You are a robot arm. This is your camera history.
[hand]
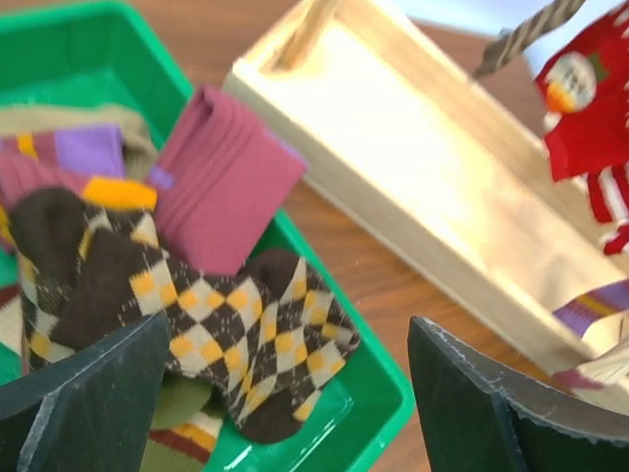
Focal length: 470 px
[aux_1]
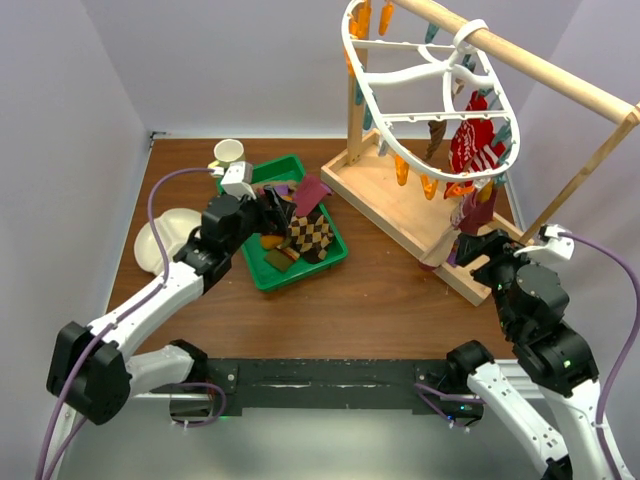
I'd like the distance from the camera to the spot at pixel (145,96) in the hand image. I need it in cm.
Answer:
36.9 centimetres
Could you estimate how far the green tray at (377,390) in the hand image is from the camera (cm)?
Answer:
34.1 centimetres
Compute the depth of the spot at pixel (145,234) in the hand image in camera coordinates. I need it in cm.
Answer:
26.4 centimetres
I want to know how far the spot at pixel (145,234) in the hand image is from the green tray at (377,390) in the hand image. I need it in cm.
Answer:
19.8 centimetres
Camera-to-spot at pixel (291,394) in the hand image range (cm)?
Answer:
31.7 centimetres
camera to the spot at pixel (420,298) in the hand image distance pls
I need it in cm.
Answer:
44.9 centimetres
